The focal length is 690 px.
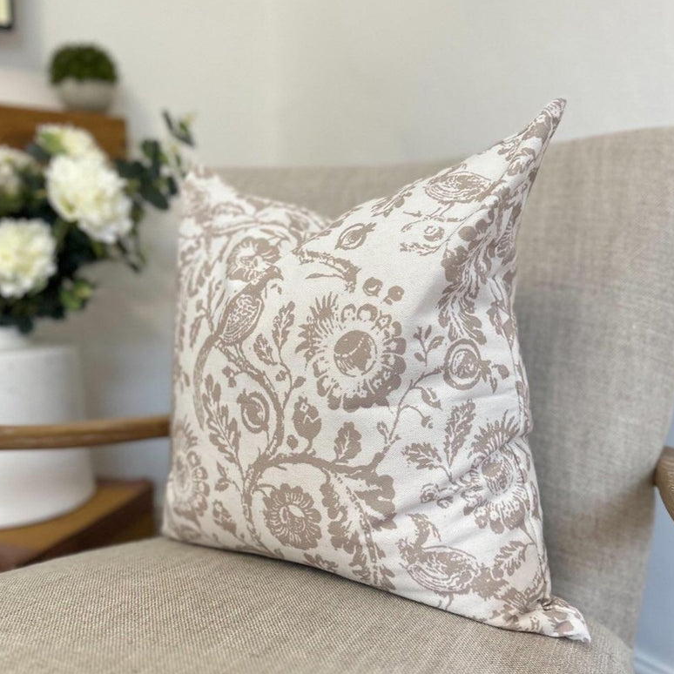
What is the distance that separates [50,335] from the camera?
1349 millimetres

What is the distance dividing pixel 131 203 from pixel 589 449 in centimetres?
80

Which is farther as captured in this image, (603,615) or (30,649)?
(603,615)

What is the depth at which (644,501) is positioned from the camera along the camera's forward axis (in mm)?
668

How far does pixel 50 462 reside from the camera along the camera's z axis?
1.05 m

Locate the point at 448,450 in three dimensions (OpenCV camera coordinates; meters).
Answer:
(0.09, 0.09, 0.55)

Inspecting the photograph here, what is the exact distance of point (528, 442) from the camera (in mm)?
644

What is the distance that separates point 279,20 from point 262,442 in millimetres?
1198

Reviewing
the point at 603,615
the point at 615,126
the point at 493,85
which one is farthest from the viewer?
the point at 493,85

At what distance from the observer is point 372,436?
552 millimetres

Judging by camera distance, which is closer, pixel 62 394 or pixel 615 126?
pixel 615 126

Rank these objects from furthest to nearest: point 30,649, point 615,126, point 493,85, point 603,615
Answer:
point 493,85, point 615,126, point 603,615, point 30,649

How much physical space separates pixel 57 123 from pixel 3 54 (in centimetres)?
17

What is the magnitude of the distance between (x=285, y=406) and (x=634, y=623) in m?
0.42

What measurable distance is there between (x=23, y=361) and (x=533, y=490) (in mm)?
767

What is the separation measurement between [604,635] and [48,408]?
0.83 metres

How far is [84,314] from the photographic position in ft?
4.56

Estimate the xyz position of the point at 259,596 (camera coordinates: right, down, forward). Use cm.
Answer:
(-6, 22, 58)

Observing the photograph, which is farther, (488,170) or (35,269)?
(35,269)

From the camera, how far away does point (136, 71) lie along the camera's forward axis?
1.39 meters

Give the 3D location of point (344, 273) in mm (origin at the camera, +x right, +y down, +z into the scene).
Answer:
(6, -52, 569)

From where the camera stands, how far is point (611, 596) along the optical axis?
669 millimetres

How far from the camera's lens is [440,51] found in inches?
45.2
